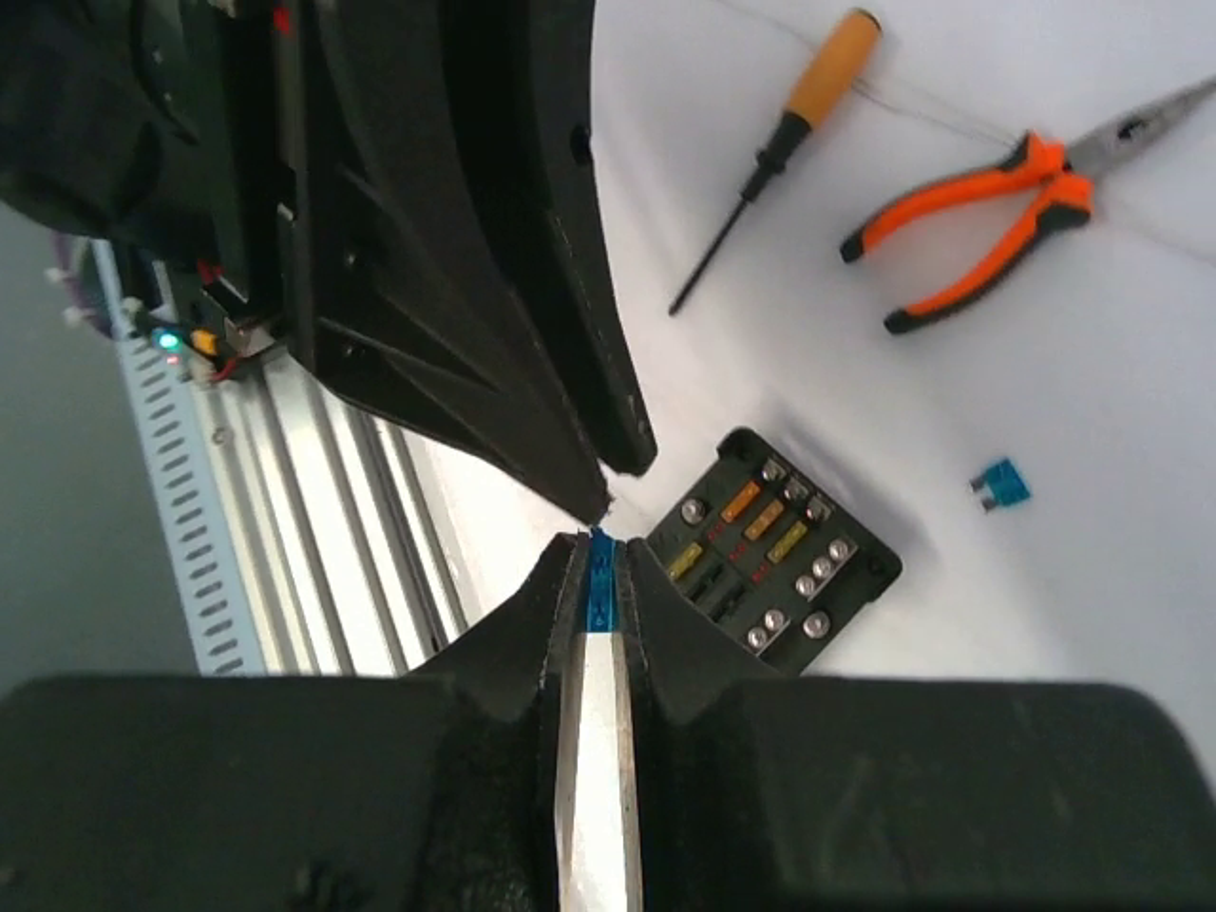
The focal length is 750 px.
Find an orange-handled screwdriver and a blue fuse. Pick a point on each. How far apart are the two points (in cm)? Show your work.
Orange-handled screwdriver: at (842, 57), depth: about 34.1 cm
Blue fuse: at (998, 485), depth: about 31.6 cm
Offset across the image: about 20.5 cm
Depth offset = 34.1 - 31.6 = 2.5 cm
Straight-line distance = sqrt(offset across the image^2 + depth offset^2) = sqrt(20.5^2 + 2.5^2) = 20.7 cm
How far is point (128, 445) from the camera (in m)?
0.45
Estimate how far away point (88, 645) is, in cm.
44.2
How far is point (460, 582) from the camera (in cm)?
38.0
